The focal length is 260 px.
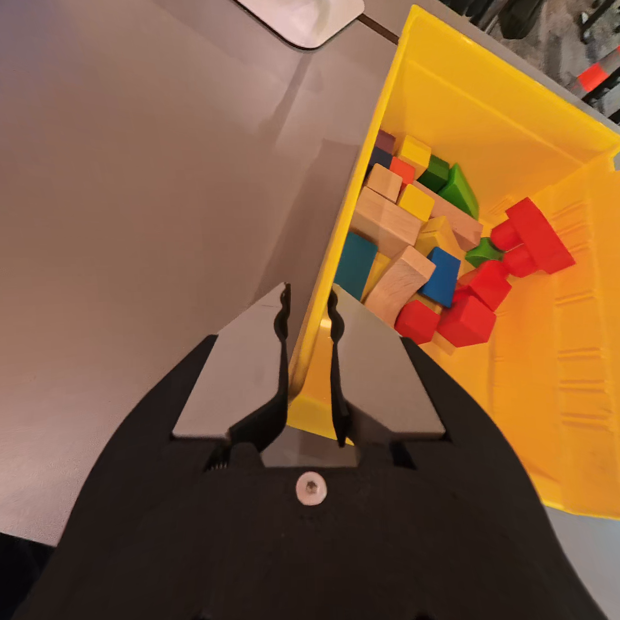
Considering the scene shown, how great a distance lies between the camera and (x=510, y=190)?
277mm

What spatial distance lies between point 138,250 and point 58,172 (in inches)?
3.16

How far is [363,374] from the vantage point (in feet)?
0.26

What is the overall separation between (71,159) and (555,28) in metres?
4.36

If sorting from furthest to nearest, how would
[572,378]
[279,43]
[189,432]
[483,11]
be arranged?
[483,11], [279,43], [572,378], [189,432]

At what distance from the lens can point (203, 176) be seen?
0.22 metres

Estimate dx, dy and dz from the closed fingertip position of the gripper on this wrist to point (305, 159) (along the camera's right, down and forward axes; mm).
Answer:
(-4, -133, 101)

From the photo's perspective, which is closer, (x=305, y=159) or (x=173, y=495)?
(x=173, y=495)

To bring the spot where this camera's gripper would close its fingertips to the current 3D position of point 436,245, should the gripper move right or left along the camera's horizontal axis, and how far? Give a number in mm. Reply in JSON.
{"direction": "right", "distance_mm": 115}

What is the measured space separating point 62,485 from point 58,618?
157 millimetres

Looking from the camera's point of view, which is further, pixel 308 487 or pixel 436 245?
pixel 436 245

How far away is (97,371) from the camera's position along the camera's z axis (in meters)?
0.16

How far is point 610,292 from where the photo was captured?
0.610 ft

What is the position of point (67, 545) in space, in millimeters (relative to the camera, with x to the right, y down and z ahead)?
(-42, 41, 45)

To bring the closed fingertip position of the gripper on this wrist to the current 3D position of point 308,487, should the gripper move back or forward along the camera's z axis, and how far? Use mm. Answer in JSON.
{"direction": "back", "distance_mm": 101}

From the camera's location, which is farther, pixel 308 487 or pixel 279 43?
pixel 279 43

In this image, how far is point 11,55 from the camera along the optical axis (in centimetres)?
20.2

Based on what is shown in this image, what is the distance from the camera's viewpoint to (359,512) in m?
0.05

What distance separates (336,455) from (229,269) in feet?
0.52

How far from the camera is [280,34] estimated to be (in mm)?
289

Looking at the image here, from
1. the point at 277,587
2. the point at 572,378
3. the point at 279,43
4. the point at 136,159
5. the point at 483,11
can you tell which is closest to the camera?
the point at 277,587

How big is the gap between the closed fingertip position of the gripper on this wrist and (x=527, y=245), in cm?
19.8

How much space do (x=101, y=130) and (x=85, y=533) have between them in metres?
0.27

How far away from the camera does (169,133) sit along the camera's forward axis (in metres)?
0.22

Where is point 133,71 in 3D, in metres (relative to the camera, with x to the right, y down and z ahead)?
(-0.155, -0.209, 0.228)

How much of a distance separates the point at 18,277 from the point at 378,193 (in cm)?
26.4

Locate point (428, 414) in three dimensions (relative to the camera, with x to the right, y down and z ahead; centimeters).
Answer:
(3.1, 2.7, 6.8)
